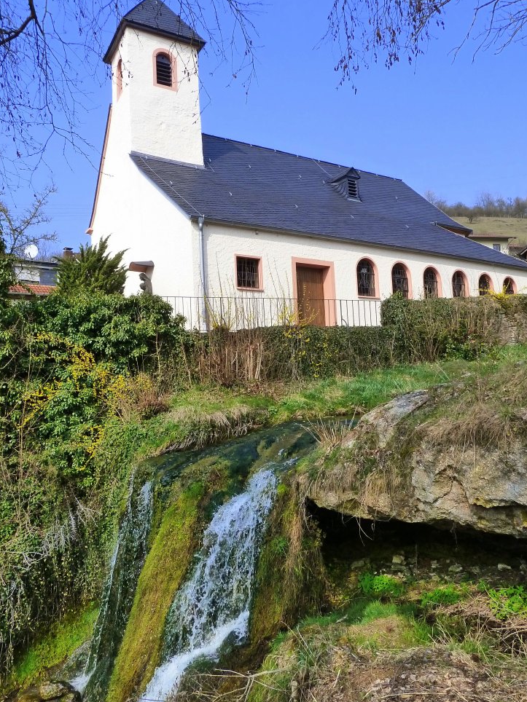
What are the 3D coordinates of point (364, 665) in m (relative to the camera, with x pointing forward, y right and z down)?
(3.54, 0.68, 2.12)

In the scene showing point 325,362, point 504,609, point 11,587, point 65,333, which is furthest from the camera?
point 325,362

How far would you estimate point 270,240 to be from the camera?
15.9 m

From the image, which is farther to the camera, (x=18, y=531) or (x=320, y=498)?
(x=18, y=531)

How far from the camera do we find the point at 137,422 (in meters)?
8.47

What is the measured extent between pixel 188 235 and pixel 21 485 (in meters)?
8.48

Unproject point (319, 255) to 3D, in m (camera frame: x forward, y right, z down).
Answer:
(17.04, 1.80, -3.06)

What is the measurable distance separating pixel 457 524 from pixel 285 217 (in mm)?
13842

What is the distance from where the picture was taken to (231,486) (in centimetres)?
631

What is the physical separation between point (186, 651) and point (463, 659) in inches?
110

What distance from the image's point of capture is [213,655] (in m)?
4.77

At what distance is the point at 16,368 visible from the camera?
8607 mm

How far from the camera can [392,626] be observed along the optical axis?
4.05m

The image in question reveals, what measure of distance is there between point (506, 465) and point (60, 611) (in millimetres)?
6281

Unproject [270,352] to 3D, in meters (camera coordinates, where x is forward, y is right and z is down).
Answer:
(10.82, 0.15, 0.02)

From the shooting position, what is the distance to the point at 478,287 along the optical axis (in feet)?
71.9

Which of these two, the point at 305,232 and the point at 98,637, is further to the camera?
the point at 305,232

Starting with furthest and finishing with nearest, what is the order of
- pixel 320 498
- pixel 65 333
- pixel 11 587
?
1. pixel 65 333
2. pixel 11 587
3. pixel 320 498

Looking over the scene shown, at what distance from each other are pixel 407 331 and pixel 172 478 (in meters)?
7.39

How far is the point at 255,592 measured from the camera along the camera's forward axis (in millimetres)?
5097

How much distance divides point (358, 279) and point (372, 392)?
924 cm

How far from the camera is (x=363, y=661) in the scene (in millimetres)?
3621

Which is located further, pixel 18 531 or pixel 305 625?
pixel 18 531
